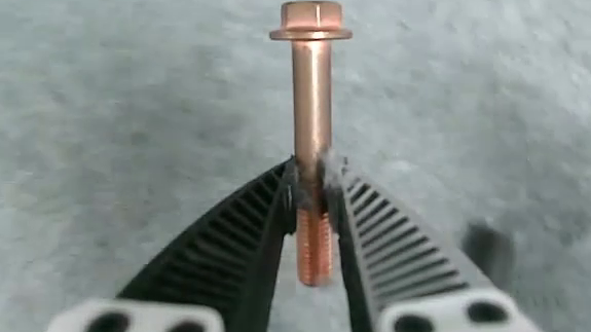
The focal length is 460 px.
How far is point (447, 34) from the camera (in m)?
0.317
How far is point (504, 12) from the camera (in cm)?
32.2
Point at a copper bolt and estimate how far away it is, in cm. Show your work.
Pixel: (311, 90)
Edges: (310, 1), (310, 285)
Apparent size = 285 - 1 = 284 px
Physical size ~ 8.1 cm
Depth = focal length * physical size / apparent size = 460 * 8.1 / 284 = 13.1 cm
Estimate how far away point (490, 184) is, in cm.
26.9
